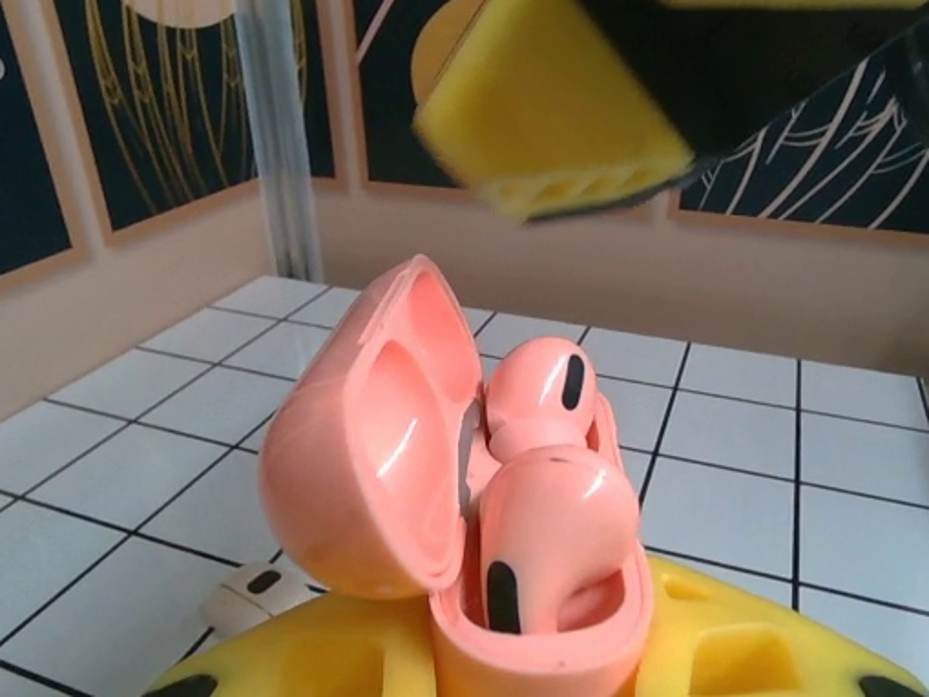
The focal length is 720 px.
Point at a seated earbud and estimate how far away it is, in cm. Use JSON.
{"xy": [557, 509], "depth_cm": 6.6}
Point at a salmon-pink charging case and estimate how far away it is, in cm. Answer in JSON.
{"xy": [362, 469], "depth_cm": 5.7}
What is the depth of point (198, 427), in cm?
56.8
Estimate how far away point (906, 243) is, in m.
0.657
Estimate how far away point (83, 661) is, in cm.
37.4
